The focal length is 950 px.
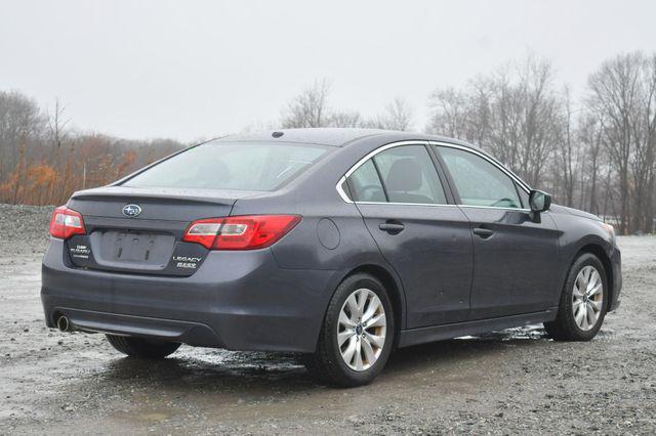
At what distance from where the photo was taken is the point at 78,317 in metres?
5.56

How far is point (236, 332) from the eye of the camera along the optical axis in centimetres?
516

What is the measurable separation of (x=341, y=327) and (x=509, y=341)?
277 centimetres

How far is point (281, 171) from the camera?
19.0 feet

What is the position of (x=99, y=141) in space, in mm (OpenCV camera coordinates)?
(-6061, -2030, 25281)

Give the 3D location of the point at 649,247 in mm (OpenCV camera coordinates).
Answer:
(8144, 740, 24109)

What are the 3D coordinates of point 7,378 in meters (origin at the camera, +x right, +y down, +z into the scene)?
(-2.03, 1.02, 6.04)

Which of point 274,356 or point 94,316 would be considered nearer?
point 94,316

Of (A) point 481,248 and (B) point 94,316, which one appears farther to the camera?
(A) point 481,248

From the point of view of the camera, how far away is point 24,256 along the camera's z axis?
16672 mm

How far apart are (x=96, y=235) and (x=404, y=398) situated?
2036 mm

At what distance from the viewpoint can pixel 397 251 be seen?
5957mm

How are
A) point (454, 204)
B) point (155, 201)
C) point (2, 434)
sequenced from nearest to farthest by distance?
point (2, 434)
point (155, 201)
point (454, 204)

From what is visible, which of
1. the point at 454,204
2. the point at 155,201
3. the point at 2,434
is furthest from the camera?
the point at 454,204

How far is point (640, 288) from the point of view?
12.9m

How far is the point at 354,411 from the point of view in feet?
16.8

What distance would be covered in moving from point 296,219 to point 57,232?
1.55 metres

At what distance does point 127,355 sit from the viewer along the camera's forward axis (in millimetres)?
6855

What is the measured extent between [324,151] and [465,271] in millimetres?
1371

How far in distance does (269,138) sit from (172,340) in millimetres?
1760

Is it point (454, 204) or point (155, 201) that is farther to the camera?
point (454, 204)

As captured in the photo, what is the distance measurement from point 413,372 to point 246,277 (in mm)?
1824

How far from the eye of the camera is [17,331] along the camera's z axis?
318 inches
